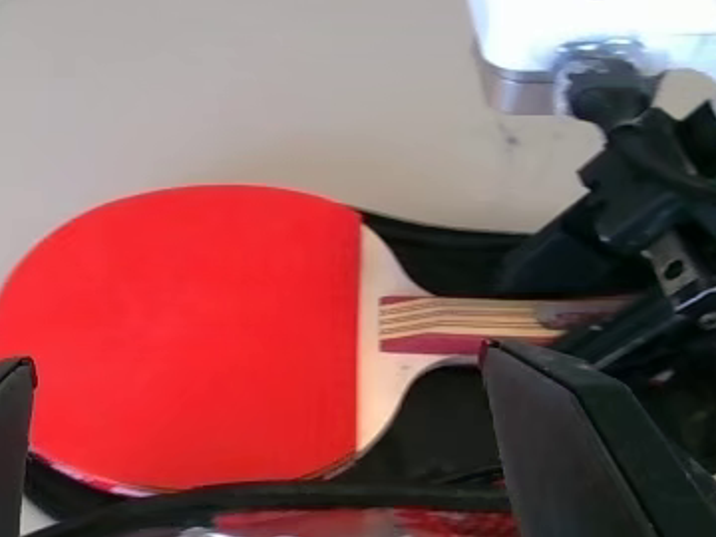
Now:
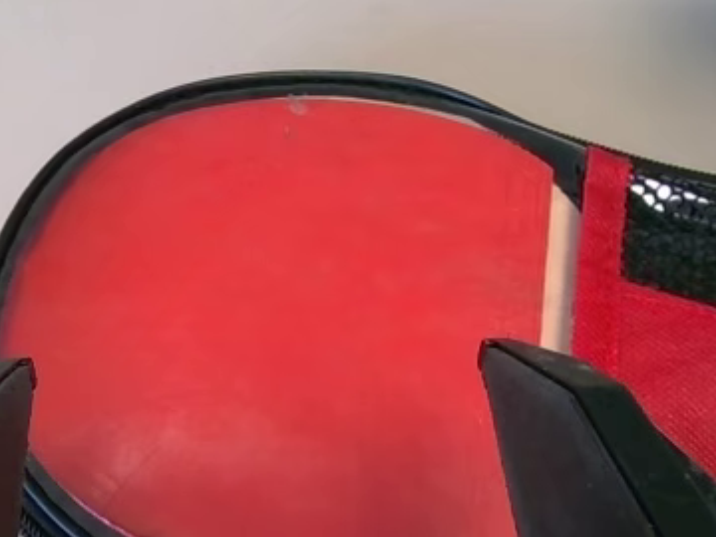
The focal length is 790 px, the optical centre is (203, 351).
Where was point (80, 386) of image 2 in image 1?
hidden
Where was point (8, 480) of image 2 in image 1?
on the gripper
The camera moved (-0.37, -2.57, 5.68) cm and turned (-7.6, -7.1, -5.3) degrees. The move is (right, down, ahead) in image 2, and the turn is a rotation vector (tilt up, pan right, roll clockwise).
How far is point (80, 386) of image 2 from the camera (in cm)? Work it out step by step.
Same point in image 1: hidden, so can't triangulate
Depth by eye ~ 18.6 cm
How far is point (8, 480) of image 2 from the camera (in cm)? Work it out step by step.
Same point in image 1: it moves with the camera, so can't triangulate
Depth by eye ~ 10.9 cm
